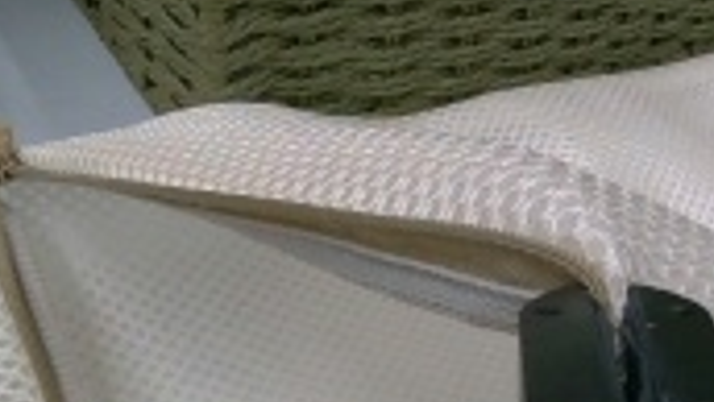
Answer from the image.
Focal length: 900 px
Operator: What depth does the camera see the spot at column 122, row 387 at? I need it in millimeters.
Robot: Its depth is about 240 millimeters.
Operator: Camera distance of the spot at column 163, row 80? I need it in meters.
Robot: Looks like 0.309 meters.
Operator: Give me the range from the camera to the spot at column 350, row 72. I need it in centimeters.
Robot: Its depth is about 29.3 centimeters.
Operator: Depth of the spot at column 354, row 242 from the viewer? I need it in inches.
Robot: It's roughly 6.6 inches from the lens.
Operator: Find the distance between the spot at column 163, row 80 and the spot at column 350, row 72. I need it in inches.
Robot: Estimated: 2.4 inches.
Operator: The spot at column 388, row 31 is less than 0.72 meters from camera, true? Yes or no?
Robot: yes
